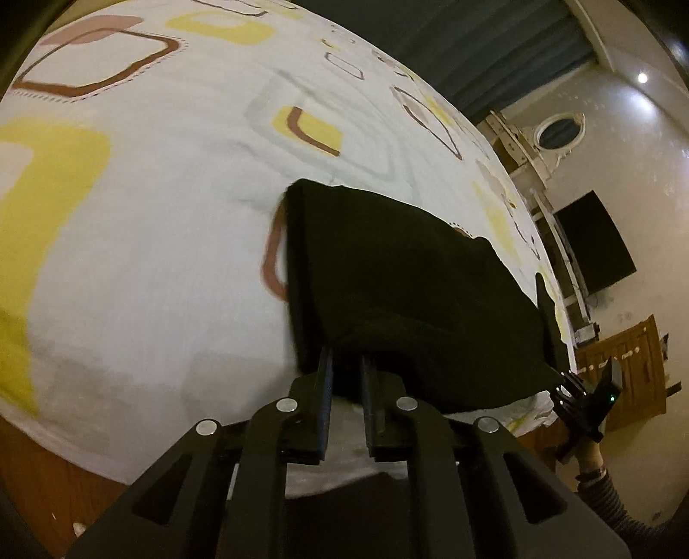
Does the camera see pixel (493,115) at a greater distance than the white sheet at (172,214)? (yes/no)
Yes

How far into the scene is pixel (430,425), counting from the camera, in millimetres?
67

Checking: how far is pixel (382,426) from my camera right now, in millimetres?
71

